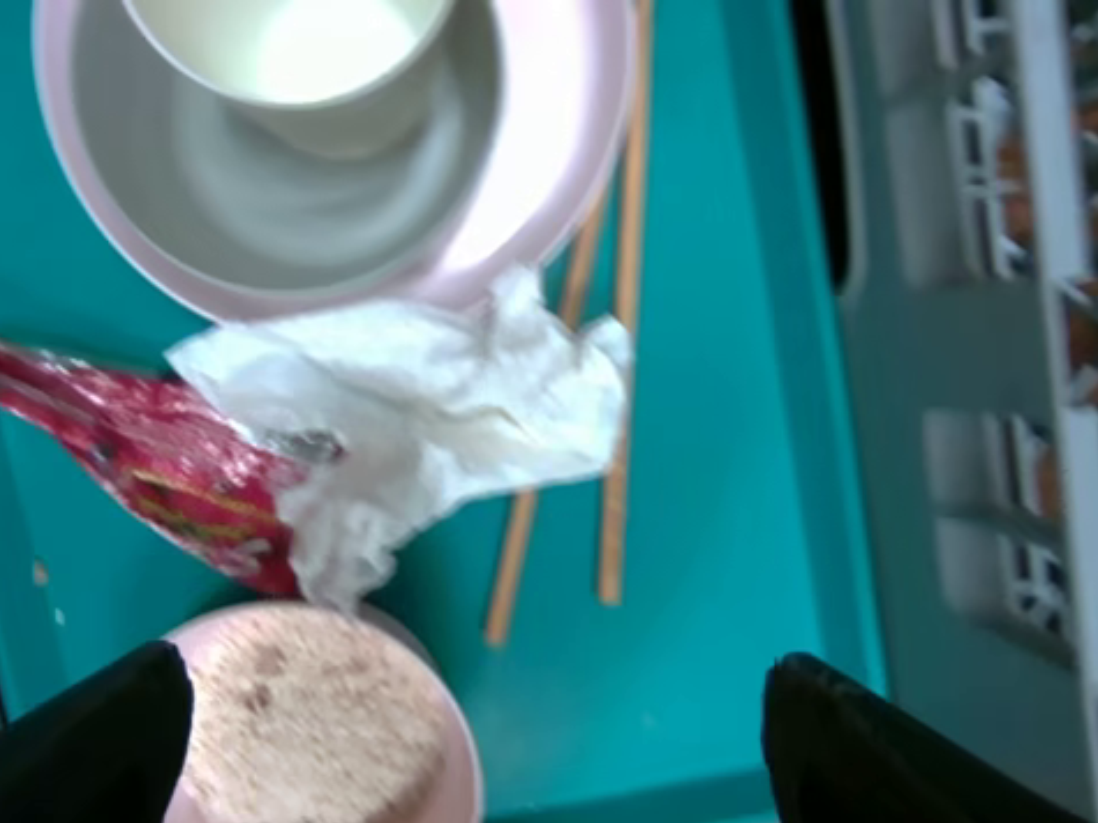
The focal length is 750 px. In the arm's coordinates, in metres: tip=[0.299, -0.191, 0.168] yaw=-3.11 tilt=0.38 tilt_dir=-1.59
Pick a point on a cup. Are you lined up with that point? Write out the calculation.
Cup: at (322, 65)
Where the gripper would land: (469, 498)
Gap right in the image ≈ -0.033 m
Gap up in the image ≈ 0.105 m
Image right, in the arm's axes = (cos(yaw), sin(yaw)) = (cos(-3.11), sin(-3.11)) = (-1.000, -0.032)
Image up, in the arm's axes = (-sin(yaw), cos(yaw)) = (0.032, -1.000)
Move = gap right * image right + gap up * image up = -0.033 * (-1.000, -0.032) + 0.105 * (0.032, -1.000) = (0.036, -0.104) m
New position = tip + move = (0.299, -0.191) + (0.036, -0.104) = (0.335, -0.295) m
Distance to move = sqrt(0.036^2 + (-0.104)^2) = 0.110 m
Lined up (within 0.02 m)? 0.110 >= 0.02, so no
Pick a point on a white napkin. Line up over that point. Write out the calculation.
White napkin: at (470, 403)
Where the gripper would land: (469, 498)
Gap right in the image ≈ 0.001 m
Gap up in the image ≈ 0.029 m
Image right, in the arm's axes = (cos(yaw), sin(yaw)) = (cos(-3.11), sin(-3.11)) = (-1.000, -0.032)
Image up, in the arm's axes = (-sin(yaw), cos(yaw)) = (0.032, -1.000)
Move = gap right * image right + gap up * image up = 0.001 * (-1.000, -0.032) + 0.029 * (0.032, -1.000) = (0.000, -0.029) m
New position = tip + move = (0.299, -0.191) + (0.000, -0.029) = (0.299, -0.220) m
Distance to move = sqrt(0.000^2 + (-0.029)^2) = 0.029 m
Lined up before moving (within 0.02 m)? 0.029 >= 0.02, so no
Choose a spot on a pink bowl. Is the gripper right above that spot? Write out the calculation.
Pink bowl: at (465, 770)
Where the gripper would land: (469, 498)
Gap right in the image ≈ 0.000 m
Gap up in the image ≈ -0.092 m
Image right, in the arm's axes = (cos(yaw), sin(yaw)) = (cos(-3.11), sin(-3.11)) = (-1.000, -0.032)
Image up, in the arm's axes = (-sin(yaw), cos(yaw)) = (0.032, -1.000)
Move = gap right * image right + gap up * image up = 0.000 * (-1.000, -0.032) + (-0.092) * (0.032, -1.000) = (-0.003, 0.092) m
New position = tip + move = (0.299, -0.191) + (-0.003, 0.092) = (0.296, -0.099) m
Distance to move = sqrt((-0.003)^2 + 0.092^2) = 0.092 m
Lined up (within 0.02 m)? 0.092 >= 0.02, so no
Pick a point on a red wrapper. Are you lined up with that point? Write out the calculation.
Red wrapper: at (183, 470)
Where the gripper would land: (469, 498)
Gap right in the image ≈ -0.093 m
Gap up in the image ≈ 0.005 m
Image right, in the arm's axes = (cos(yaw), sin(yaw)) = (cos(-3.11), sin(-3.11)) = (-1.000, -0.032)
Image up, in the arm's axes = (-sin(yaw), cos(yaw)) = (0.032, -1.000)
Move = gap right * image right + gap up * image up = -0.093 * (-1.000, -0.032) + 0.005 * (0.032, -1.000) = (0.093, -0.002) m
New position = tip + move = (0.299, -0.191) + (0.093, -0.002) = (0.392, -0.193) m
Distance to move = sqrt(0.093^2 + (-0.002)^2) = 0.093 m
Lined up (within 0.02 m)? 0.093 >= 0.02, so no
